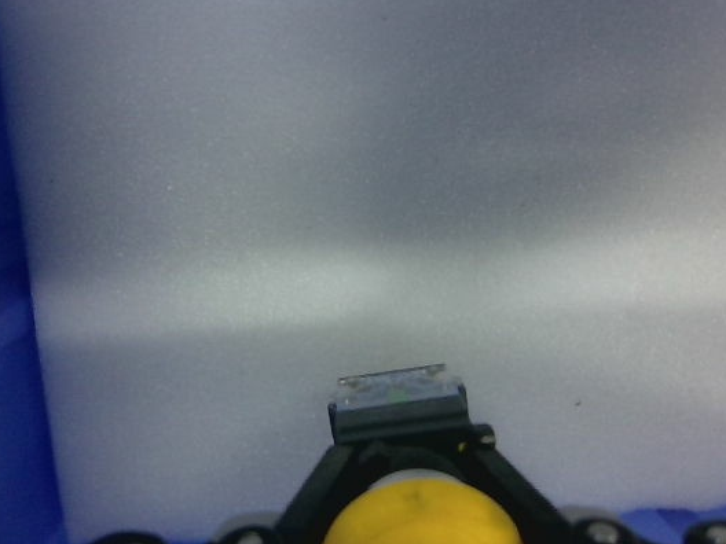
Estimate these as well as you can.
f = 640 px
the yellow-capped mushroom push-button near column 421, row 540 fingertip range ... 4.7 centimetres
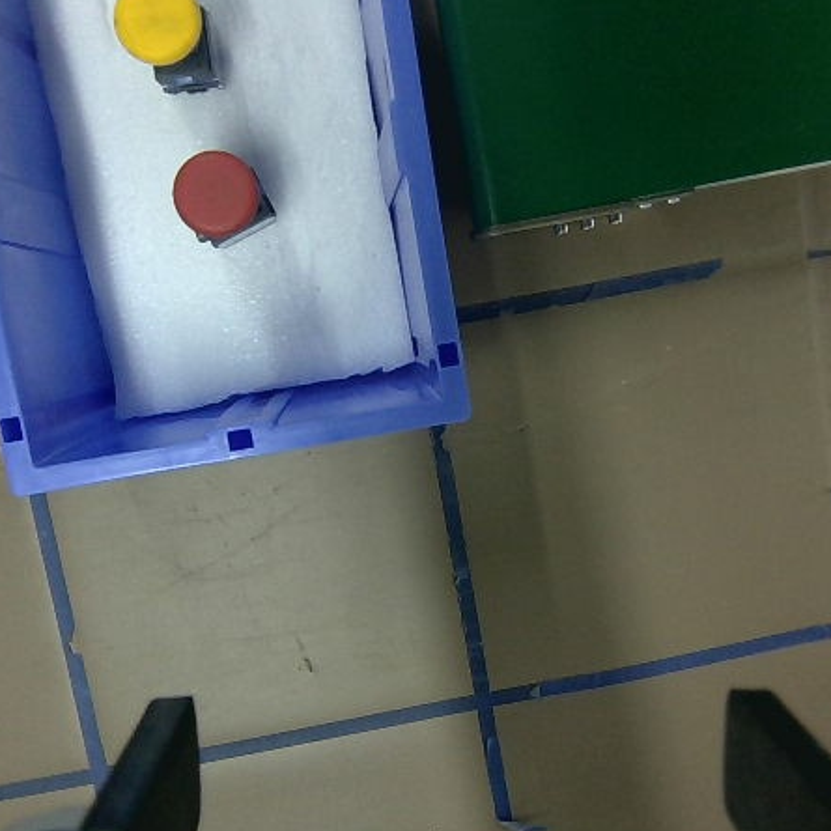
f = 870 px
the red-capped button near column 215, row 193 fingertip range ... 29.3 centimetres
